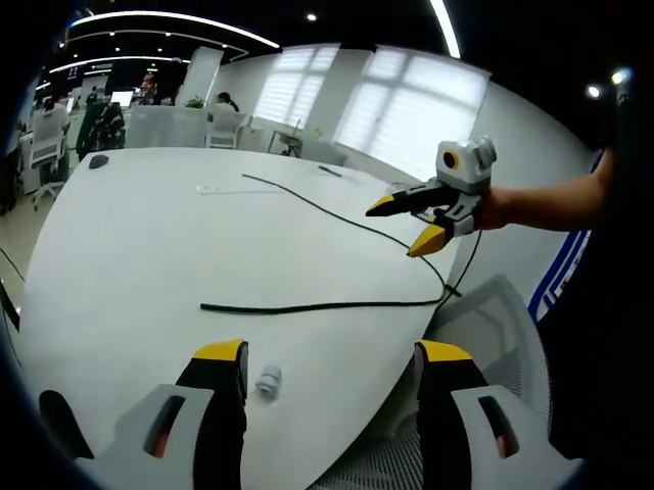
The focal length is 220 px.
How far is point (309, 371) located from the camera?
0.220m

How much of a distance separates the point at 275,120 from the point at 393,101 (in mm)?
2481

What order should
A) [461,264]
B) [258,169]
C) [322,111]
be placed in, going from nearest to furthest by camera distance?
1. [258,169]
2. [461,264]
3. [322,111]

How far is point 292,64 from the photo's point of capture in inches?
129.91

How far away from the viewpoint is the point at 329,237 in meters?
0.539

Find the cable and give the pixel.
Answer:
[317,306]

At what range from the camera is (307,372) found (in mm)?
218

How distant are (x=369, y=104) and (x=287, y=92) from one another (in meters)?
1.955

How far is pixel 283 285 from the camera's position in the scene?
33.2 cm

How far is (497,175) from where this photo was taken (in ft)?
6.087

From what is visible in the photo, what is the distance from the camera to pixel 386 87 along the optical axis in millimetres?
2425

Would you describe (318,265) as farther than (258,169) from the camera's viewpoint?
No

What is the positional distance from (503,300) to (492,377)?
158 millimetres

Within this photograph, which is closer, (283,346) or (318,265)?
(283,346)

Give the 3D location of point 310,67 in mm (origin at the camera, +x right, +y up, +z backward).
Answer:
(-382, 3454, -3093)

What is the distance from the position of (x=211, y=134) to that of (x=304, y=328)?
3.153 m

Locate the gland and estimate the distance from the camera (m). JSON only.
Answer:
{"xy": [267, 382], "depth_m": 0.182}

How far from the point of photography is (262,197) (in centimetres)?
60.2

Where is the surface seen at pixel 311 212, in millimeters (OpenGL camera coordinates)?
(-56, 102, -636)
